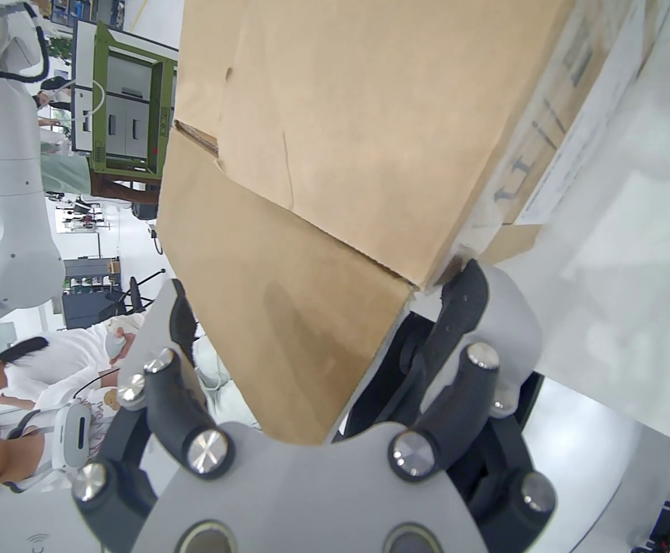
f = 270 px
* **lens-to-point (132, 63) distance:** 1.28 meters
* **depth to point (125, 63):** 1.26 meters
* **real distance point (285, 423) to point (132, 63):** 2.01 meters
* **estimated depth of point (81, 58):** 1.16 meters
